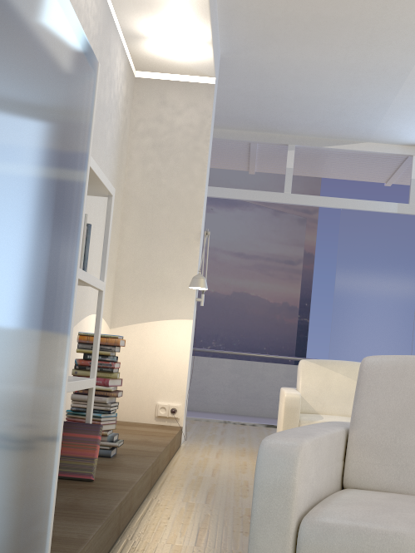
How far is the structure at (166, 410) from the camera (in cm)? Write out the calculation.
Edge pixels: (155, 409), (181, 411)
Actual span ≈ 22.2 cm
Apparent span = √((181 − 155)² + (411 − 409)²) = 26 px
Focal length ≈ 740 px
Distance = focal length × actual span / apparent span = 740 × 22.2 / 26 = 631.8 cm
